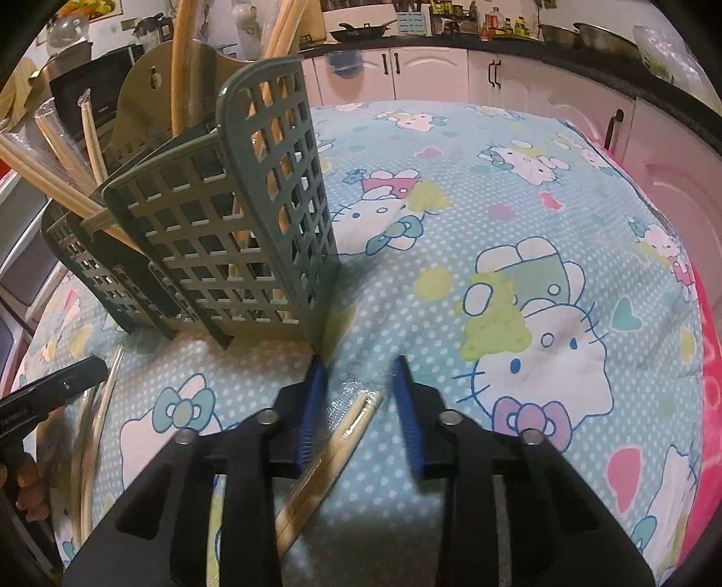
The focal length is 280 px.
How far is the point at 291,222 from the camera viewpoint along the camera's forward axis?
0.10 m

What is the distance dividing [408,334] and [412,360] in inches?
0.55

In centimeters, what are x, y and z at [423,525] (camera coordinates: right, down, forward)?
(2.5, 8.7, 7.7)

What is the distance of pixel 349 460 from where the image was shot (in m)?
0.10

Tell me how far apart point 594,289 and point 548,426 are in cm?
9.1

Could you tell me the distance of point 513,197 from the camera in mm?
190

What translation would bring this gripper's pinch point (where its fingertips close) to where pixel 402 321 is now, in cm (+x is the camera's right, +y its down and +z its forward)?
(2.1, -2.4, 0.7)

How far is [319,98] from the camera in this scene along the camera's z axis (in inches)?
49.16

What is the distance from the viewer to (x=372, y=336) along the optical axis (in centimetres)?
13.4

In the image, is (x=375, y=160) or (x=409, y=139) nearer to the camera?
(x=375, y=160)

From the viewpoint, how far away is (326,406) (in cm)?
11.5

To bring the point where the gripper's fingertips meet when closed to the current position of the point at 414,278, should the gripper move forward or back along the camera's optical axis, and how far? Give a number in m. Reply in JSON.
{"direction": "forward", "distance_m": 0.022}

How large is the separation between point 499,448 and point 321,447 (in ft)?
0.23

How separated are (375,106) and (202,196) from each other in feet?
1.54

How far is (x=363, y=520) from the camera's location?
82 mm

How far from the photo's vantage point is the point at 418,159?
0.25m

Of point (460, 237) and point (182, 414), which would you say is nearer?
point (182, 414)

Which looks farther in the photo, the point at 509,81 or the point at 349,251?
the point at 509,81

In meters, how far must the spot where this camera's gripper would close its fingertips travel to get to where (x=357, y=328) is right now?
0.02

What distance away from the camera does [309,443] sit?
0.08m

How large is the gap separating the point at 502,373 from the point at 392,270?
0.08 metres

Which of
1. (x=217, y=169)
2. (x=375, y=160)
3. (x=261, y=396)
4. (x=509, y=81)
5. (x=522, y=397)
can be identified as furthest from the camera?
(x=509, y=81)

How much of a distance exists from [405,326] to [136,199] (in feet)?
0.42

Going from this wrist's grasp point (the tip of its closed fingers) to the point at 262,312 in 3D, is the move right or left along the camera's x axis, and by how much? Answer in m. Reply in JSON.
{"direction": "left", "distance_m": 0.046}

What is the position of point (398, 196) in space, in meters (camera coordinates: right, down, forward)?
(0.032, -0.079, 0.206)

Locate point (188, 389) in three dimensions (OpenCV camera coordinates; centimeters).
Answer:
(-9.4, 5.2, 12.7)

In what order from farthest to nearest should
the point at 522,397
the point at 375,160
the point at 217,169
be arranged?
the point at 375,160
the point at 522,397
the point at 217,169
